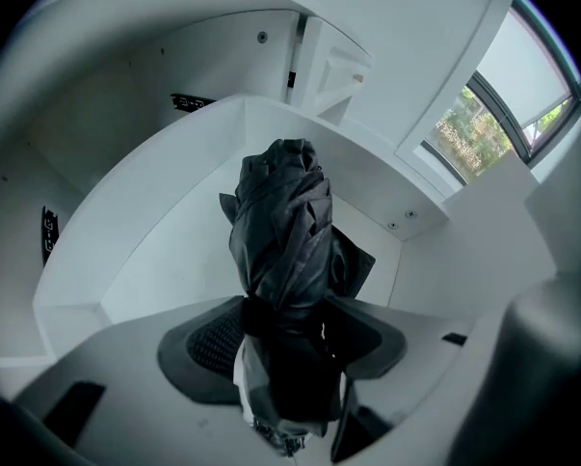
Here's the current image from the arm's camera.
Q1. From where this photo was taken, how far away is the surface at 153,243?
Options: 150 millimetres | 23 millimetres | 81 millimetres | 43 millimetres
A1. 150 millimetres

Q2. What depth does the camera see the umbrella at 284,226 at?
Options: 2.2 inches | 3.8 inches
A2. 3.8 inches

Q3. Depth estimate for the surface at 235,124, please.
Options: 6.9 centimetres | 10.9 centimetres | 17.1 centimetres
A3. 17.1 centimetres

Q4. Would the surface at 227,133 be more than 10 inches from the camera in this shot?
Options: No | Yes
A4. No

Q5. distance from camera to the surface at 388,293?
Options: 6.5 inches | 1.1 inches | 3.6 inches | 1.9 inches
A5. 6.5 inches

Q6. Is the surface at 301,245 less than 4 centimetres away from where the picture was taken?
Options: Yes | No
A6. No

